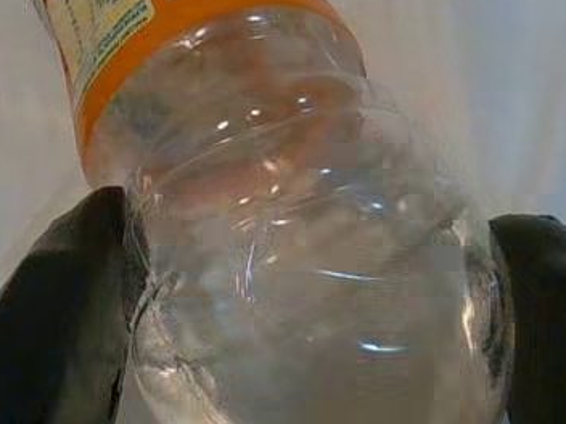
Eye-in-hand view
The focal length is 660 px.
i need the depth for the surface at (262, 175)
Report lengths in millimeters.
Approximately 92 millimeters.
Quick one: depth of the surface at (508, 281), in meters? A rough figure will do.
Approximately 0.09 meters.
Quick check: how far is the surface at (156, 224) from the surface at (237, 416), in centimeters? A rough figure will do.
Approximately 3 centimeters.
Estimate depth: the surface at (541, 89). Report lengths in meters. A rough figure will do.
Approximately 0.13 meters.
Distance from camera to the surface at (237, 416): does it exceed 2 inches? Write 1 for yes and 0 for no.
1
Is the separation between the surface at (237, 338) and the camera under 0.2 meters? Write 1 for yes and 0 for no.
1
